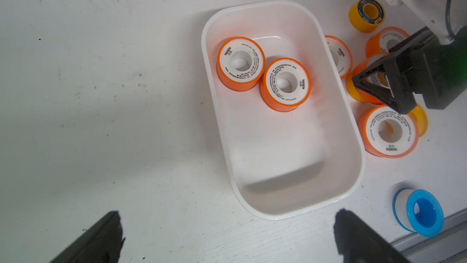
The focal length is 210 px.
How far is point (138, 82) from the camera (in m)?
0.31
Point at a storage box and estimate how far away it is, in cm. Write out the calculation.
Location: (296, 210)
Edge pixels: (256, 3), (308, 211)
Size in the image = sqrt((308 - 256)^2 + (211 - 3)^2) = 214 px
Real size: about 24.6 cm
Distance = focal length * real size / size in the image = 210 * 24.6 / 214 = 24.1 cm
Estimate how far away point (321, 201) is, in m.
0.23
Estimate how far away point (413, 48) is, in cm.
23.3
